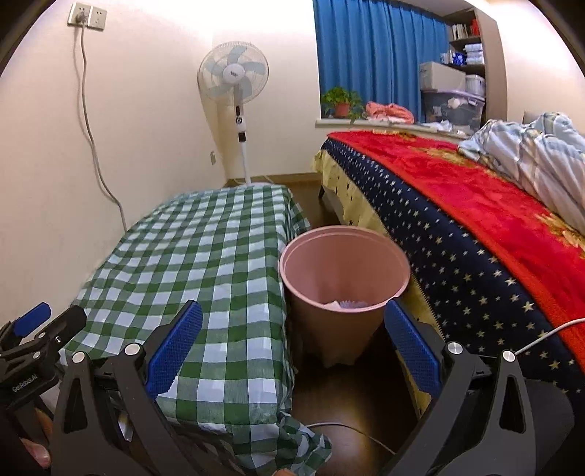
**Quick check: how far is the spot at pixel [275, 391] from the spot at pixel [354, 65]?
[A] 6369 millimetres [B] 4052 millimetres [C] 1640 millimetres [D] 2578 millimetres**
D

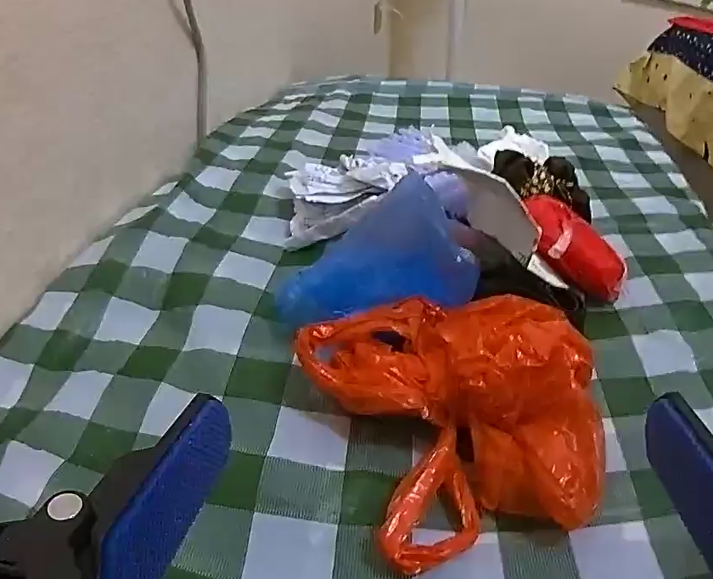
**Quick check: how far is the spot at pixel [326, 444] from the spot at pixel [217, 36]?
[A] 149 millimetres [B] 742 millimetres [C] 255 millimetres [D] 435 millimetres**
D

